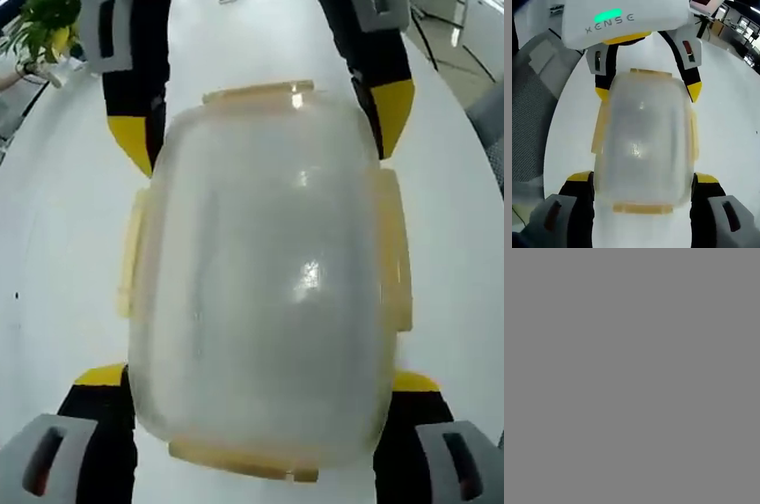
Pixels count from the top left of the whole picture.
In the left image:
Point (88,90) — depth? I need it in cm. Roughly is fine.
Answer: 35 centimeters
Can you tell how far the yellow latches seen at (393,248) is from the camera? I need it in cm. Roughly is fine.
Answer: 8 centimeters
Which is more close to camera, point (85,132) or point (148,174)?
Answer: point (148,174)
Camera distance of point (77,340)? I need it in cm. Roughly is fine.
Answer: 19 centimeters
